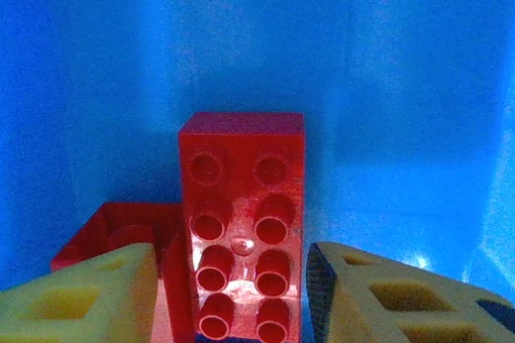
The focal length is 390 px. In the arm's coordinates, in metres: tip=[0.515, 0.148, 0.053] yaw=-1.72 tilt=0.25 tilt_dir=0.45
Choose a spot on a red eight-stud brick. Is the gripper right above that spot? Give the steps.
Red eight-stud brick: pixel (241, 215)
Spot straight below the gripper: (237, 243)
Gap right in the picture ~ 0.001 m
Gap up in the picture ~ 0.008 m
Picture right, in the arm's axes = (cos(yaw), sin(yaw)) = (cos(-1.72), sin(-1.72)) = (-0.149, -0.989)
Picture up, in the arm's axes = (-sin(yaw), cos(yaw)) = (0.989, -0.149)
Move = gap right * picture right + gap up * picture up = 0.001 * (-0.149, -0.989) + 0.008 * (0.989, -0.149) = (0.008, -0.002) m
New position = tip + move = (0.515, 0.148) + (0.008, -0.002) = (0.523, 0.146) m
Distance to move = sqrt(0.008**2 + (-0.002)**2) = 0.008 m
Lined up (within 0.02 m)? 0.008 < 0.02, so yes
